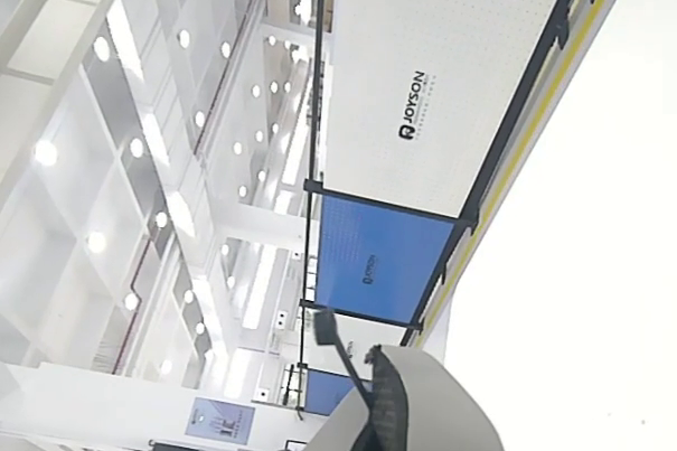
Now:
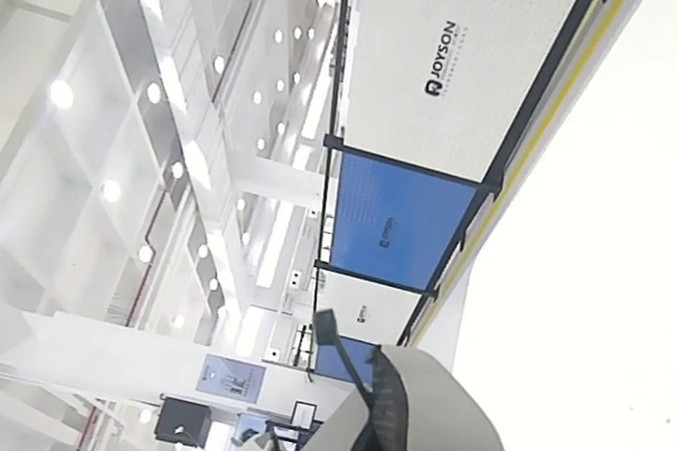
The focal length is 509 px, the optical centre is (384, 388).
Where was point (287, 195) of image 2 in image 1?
[270, 238]
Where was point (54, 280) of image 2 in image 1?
[39, 332]
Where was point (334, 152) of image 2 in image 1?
[314, 196]
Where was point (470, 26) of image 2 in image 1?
[438, 74]
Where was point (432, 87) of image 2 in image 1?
[405, 132]
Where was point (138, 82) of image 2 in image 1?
[121, 138]
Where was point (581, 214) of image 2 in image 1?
[553, 239]
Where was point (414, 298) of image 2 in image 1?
[400, 331]
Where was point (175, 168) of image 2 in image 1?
[158, 218]
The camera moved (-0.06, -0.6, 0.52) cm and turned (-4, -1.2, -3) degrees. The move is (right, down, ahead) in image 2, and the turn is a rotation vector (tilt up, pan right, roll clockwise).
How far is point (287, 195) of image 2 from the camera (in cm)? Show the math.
Match in image 1: (270, 238)
Lens distortion: small
Corrected for the turn = (270, 238) rotated by (4, 1.2, 3) degrees = (288, 194)
Disparity in x = 288 - 287 = 1 px, too small to triangulate
Estimated depth ≈ 693.4 cm
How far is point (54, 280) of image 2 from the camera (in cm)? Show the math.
Match in image 1: (39, 332)
Lens distortion: too large to triangulate
Estimated depth ≈ 574.1 cm
